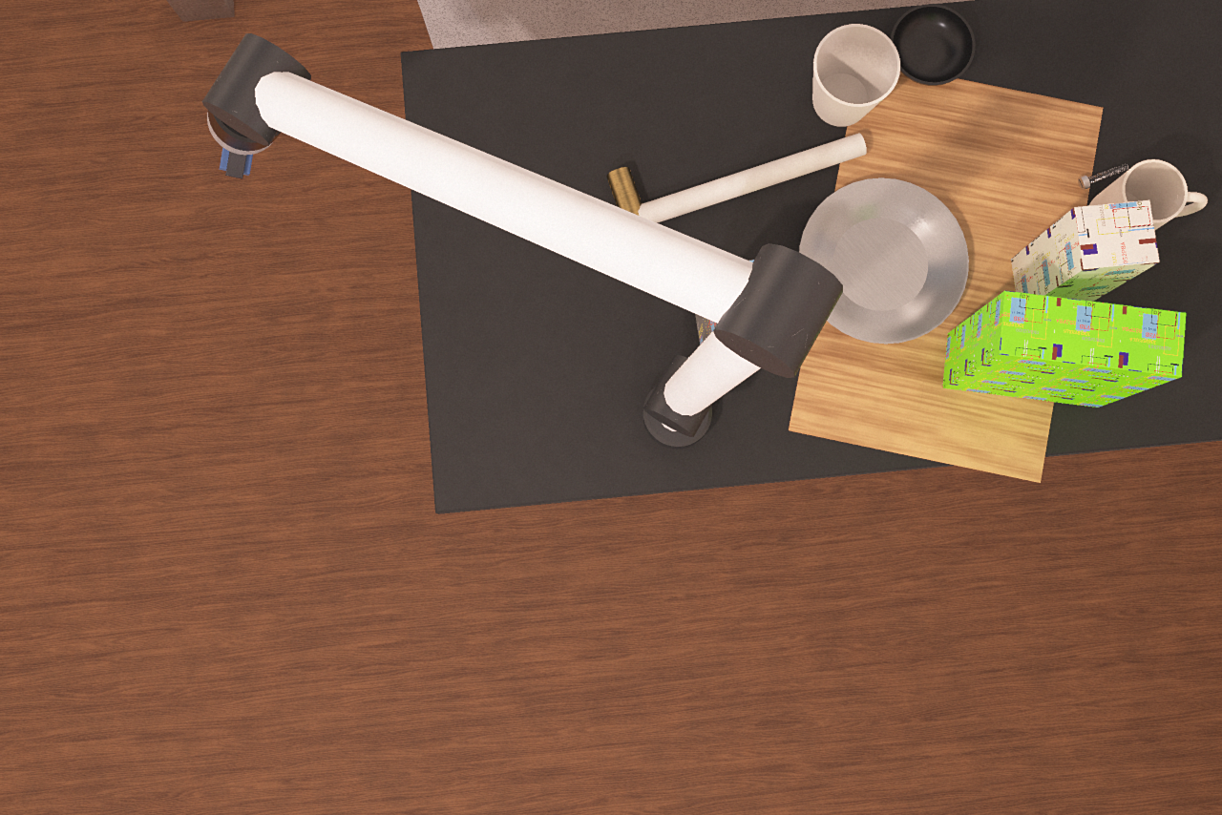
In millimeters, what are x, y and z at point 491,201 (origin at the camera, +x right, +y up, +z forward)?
(-78, 134, 855)

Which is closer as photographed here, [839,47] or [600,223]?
[600,223]

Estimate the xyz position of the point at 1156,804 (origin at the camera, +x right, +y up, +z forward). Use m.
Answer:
(0.936, -0.680, 2.248)

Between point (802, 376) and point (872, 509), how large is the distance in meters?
0.956

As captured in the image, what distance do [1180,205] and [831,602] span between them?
1.115m

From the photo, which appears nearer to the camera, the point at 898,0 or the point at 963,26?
the point at 963,26

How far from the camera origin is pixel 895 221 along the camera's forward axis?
1.438 m

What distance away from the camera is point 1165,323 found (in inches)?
47.69

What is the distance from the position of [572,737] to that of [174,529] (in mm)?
790

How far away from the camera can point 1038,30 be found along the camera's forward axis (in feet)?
4.835

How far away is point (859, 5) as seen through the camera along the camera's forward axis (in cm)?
194.7

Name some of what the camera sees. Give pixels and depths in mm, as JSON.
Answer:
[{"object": "bowl", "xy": [933, 44], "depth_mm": 1466}, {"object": "hammer", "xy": [733, 181], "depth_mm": 1423}]

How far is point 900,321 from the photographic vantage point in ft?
4.647

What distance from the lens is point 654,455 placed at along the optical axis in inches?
55.51

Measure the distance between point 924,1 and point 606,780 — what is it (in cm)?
136.8

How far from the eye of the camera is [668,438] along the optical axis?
137.7 cm

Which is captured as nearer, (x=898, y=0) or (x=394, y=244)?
(x=898, y=0)

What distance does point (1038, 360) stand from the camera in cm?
121.3
